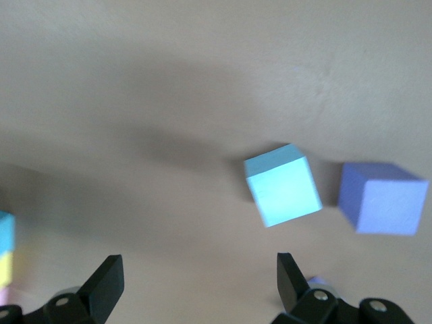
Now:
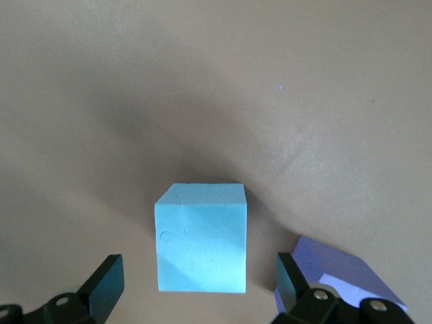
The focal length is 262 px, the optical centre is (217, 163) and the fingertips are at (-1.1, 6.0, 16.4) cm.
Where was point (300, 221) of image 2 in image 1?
[339, 153]
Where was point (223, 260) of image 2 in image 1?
[300, 196]
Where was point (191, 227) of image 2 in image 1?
[275, 183]
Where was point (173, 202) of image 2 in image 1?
[258, 172]
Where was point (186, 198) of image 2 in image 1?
[262, 167]
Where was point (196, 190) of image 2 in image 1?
[265, 159]
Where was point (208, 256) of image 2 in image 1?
[290, 197]
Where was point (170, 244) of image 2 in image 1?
[266, 197]
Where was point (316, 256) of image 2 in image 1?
[358, 173]
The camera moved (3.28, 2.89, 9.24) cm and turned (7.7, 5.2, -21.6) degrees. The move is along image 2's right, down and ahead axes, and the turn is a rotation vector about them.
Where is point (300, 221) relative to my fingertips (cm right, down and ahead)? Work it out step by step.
In image 1: (339, 153)
Lens distortion: small
Without the rotation = (339, 153) rotated by (-7.7, -5.2, 21.6) degrees = (302, 228)
Disparity in y = 228 - 221 = 7 px, too small to triangulate
Depth ~ 22.1 cm
Right of the camera = (x - centre x) * depth / focal length = (300 - 217) * 22.1 / 262 = 7.0 cm
Down from the camera = (y - centre y) * depth / focal length = (221 - 163) * 22.1 / 262 = 4.9 cm
From the fingertips = (right, down, depth) - fingertips = (7.0, 4.9, 22.1) - (-1.1, 6.0, 16.4) = (8.1, -1.1, 5.7) cm
Would the fingertips close on that exact spot? no
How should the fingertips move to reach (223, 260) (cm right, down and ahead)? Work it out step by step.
In image 1: (300, 196)
Lens distortion: small
Without the rotation = (300, 196) rotated by (-7.7, -5.2, 21.6) degrees = (253, 255)
Disparity in x = 253 - 223 = 30 px
Pixels from centre = 253 - 217 = 36 px
Depth = (focal length * move right - pixels from centre * move ahead) / disparity = (262 * 3.28 - 36 * 9.24) / 30 = (859.36 - 332.64) / 30 = 526.72 / 30 = 17.6 cm
Right of the camera = (x - centre x) * depth / focal length = (223 - 217) * 17.6 / 262 = 0.4 cm
Down from the camera = (y - centre y) * depth / focal length = (260 - 163) * 17.6 / 262 = 6.5 cm
From the fingertips = (right, down, depth) - fingertips = (0.4, 6.5, 17.6) - (-1.1, 6.0, 16.4) = (1.5, 0.5, 1.2) cm
Would the fingertips close on that exact spot? maybe
